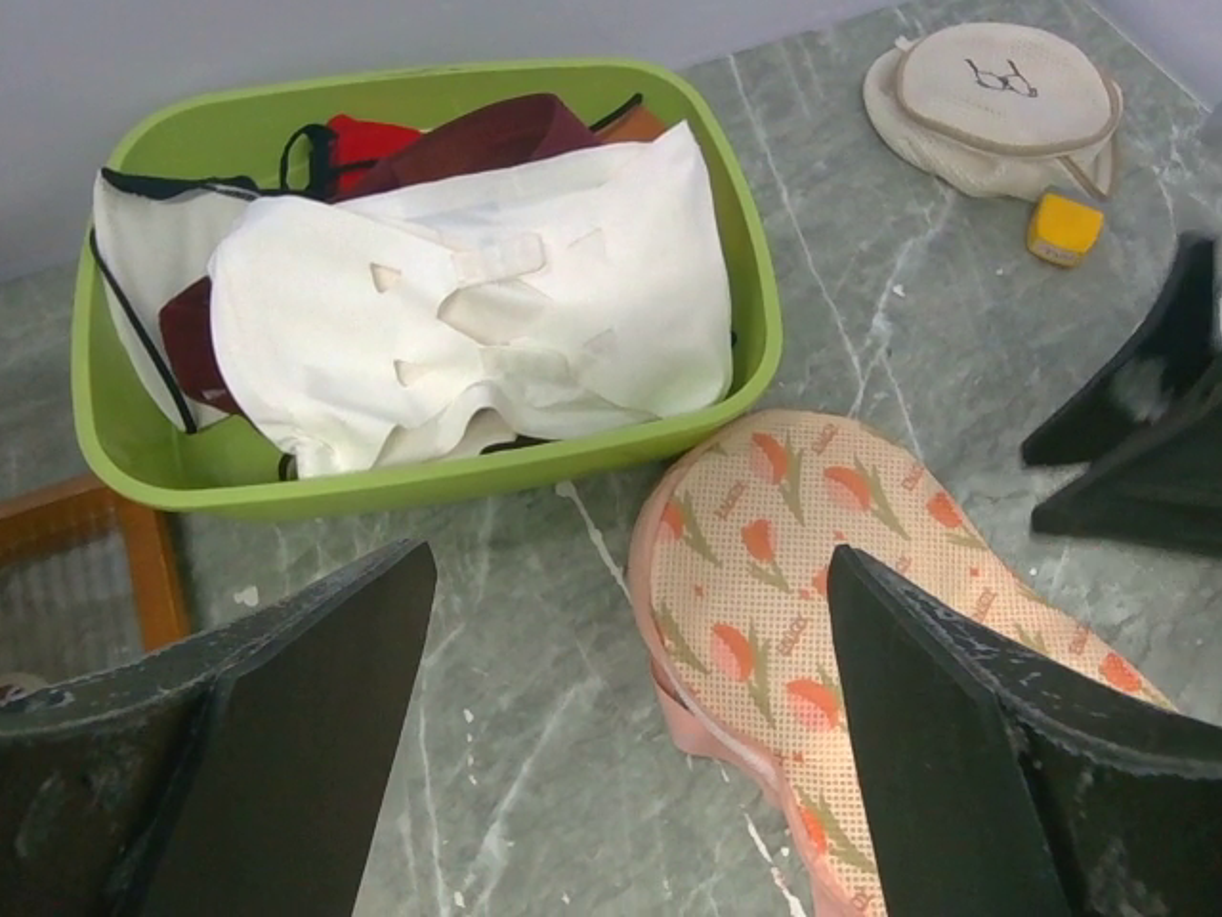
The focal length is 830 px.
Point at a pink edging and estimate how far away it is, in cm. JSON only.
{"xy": [695, 740], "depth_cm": 40.4}
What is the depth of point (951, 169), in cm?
58.1
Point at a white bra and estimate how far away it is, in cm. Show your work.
Pixel: (459, 314)
Opposite edges: (217, 354), (725, 263)
Apparent size = √((725 - 217)² + (354 - 263)²) = 516 px
Real size ≈ 25.6 cm
Distance from the camera = focal length · real size / apparent size = 830 · 25.6 / 516 = 41.2 cm
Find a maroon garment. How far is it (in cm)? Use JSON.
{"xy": [526, 128], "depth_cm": 41.4}
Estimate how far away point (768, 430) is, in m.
0.45
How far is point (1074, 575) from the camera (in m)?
0.47
